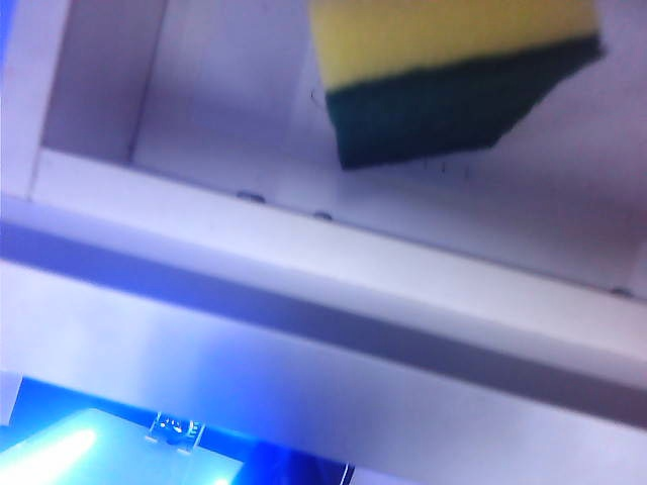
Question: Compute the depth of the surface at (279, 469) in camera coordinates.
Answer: It's roughly 83 mm from the lens.

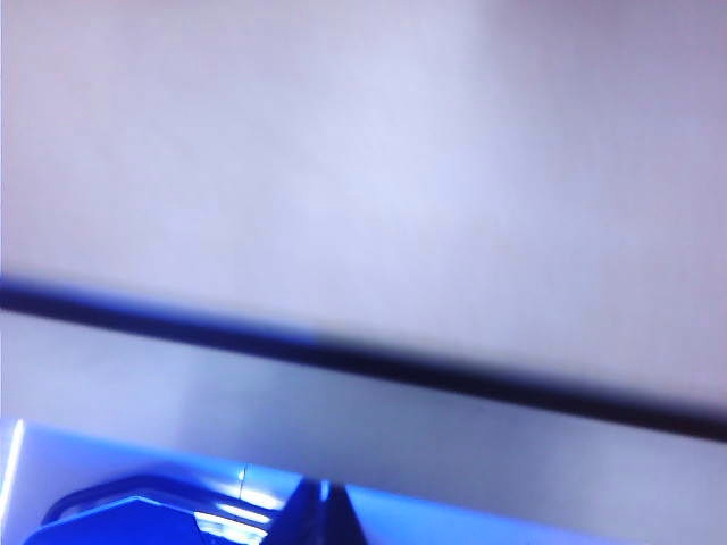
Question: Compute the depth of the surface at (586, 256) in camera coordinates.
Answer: It's roughly 70 mm from the lens.

